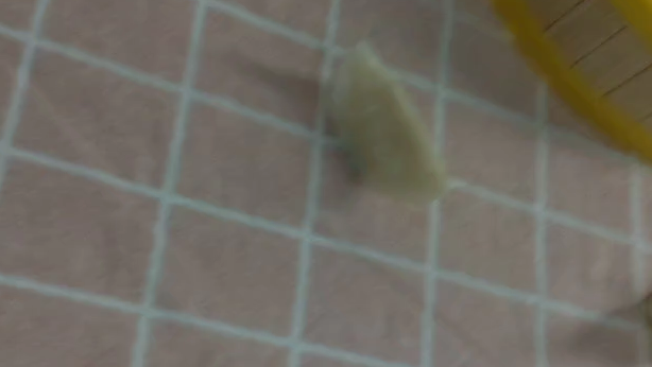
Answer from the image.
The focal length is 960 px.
How far is the surface at (x=299, y=220) from where the picture was taken in centimetres?
35.0cm.
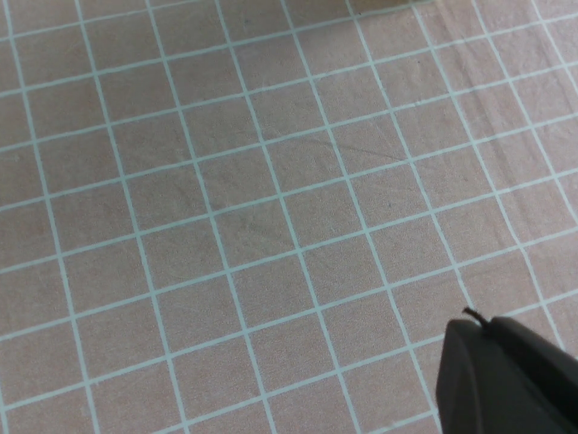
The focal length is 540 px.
How far is the surface at (x=521, y=368) from where the picture was taken in centimetres?
9.7cm.
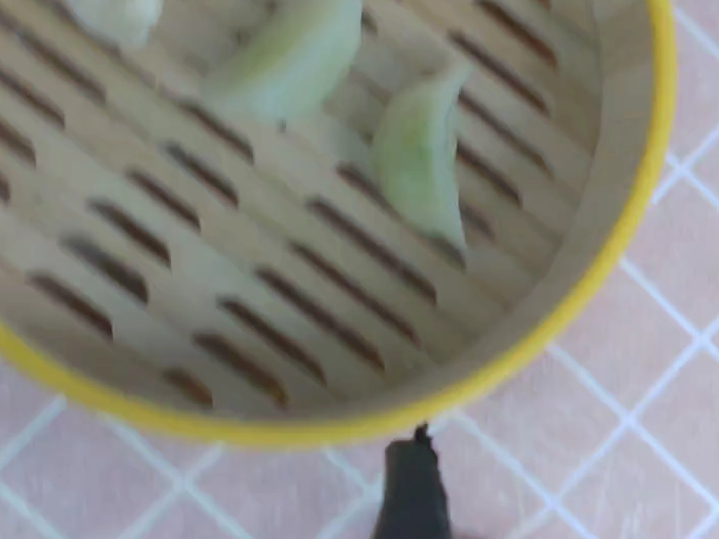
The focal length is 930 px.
How far is the surface at (x=478, y=171) from where the picture was taken in centimetres?
29.4cm.
